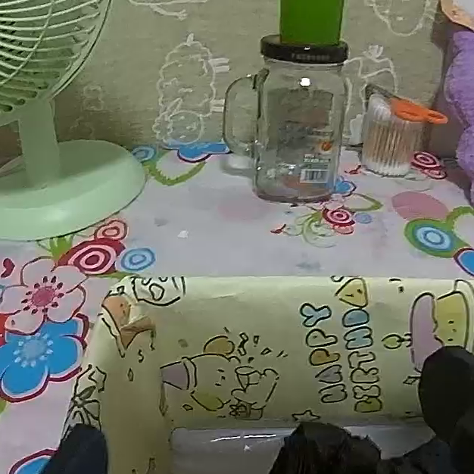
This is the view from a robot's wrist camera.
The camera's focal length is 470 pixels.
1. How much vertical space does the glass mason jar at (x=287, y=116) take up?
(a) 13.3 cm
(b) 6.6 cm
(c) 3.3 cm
a
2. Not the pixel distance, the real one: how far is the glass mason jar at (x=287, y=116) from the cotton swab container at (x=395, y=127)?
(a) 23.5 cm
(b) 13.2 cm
b
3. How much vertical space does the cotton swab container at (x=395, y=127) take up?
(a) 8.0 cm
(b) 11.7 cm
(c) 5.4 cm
a
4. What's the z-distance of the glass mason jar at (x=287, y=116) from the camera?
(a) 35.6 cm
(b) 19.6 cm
a
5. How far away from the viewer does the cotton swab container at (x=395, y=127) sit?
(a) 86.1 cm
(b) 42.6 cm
b
